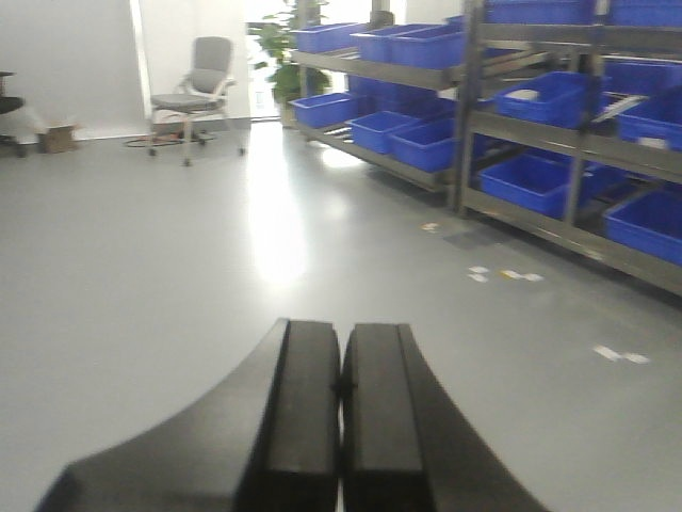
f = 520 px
- What's the depth to the surface at [498, 361]? Give it in metres. Just the number.
= 1.70
- What's the depth to the surface at [366, 472]? Give it in metres. Just the number.
= 0.07
- What's the depth to the surface at [572, 191]? Give it in metres. Just the number.
= 2.23
- What's the depth to the surface at [208, 433]? Give it in metres. Just the number.
= 0.08
